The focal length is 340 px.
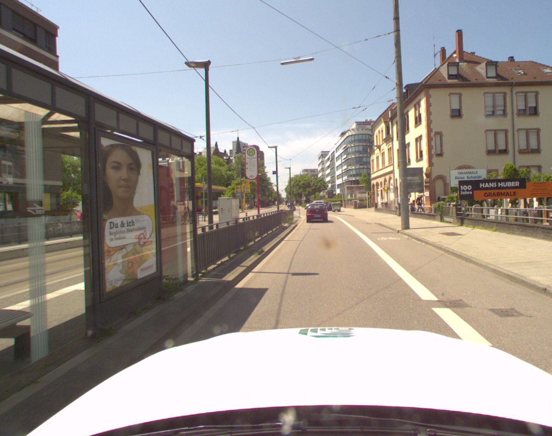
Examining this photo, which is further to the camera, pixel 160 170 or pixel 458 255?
pixel 458 255

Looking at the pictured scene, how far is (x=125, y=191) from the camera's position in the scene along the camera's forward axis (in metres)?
4.43

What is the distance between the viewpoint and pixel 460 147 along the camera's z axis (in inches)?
1074

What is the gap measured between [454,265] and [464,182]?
984 cm

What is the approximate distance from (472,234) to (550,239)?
2.95 meters

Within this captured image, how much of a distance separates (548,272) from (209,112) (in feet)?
25.3

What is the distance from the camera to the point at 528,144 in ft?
89.5

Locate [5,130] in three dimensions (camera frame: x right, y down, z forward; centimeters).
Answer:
(-347, -114, 490)

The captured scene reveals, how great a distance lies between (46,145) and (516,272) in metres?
7.33

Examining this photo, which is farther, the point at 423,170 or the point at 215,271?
the point at 423,170

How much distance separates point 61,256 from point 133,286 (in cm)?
1100

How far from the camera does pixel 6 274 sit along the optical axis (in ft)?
33.6

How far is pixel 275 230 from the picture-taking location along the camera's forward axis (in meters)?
17.0

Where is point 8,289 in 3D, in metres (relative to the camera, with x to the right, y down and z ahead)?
(-5.65, 1.49, 8.27)

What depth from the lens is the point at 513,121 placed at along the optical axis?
27.2 m

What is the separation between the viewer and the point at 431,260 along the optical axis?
8.20m

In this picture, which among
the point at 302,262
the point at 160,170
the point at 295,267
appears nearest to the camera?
the point at 160,170

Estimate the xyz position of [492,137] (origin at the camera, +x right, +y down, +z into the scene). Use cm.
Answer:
(1937, -709, 2760)

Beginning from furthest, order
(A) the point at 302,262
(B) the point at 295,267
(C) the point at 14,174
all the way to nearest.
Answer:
(C) the point at 14,174, (A) the point at 302,262, (B) the point at 295,267

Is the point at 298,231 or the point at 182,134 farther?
the point at 298,231

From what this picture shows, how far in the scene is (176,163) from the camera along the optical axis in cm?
592

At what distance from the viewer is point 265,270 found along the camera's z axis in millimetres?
7862

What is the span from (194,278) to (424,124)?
1115 inches
